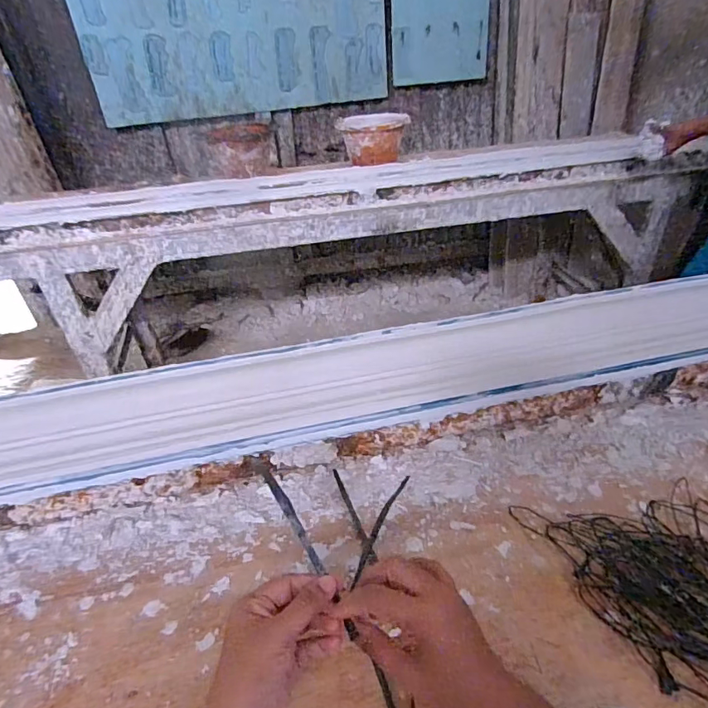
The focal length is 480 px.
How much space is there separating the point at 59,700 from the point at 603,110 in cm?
264.2

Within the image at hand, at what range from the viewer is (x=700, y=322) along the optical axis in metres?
0.636

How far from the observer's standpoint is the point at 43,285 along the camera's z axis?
130.7 centimetres

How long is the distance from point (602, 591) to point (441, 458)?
7.95 inches

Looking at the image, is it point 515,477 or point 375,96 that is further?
point 375,96

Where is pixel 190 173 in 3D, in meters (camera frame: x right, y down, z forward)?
(-0.771, -0.849, 2.250)

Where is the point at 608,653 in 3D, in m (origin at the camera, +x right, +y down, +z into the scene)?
(0.205, 0.241, 0.385)

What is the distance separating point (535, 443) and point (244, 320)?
79.62 inches

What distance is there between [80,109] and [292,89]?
34.69 inches

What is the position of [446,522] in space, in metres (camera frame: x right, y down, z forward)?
(0.096, 0.175, 0.495)

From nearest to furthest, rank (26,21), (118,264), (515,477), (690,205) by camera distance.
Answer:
(515,477) < (118,264) < (690,205) < (26,21)

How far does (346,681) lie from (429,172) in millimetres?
1381

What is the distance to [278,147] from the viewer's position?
2.183 metres

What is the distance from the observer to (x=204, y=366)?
0.649m

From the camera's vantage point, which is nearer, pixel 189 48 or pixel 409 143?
pixel 189 48

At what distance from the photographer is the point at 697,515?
0.473m

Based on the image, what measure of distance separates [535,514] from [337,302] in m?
2.102

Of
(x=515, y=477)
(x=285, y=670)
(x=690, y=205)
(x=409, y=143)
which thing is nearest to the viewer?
(x=285, y=670)

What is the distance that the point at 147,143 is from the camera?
2102 millimetres

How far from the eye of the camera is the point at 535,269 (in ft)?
8.130

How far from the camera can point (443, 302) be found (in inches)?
101.81

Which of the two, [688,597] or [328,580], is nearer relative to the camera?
[328,580]

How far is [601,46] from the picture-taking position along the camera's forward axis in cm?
204.3
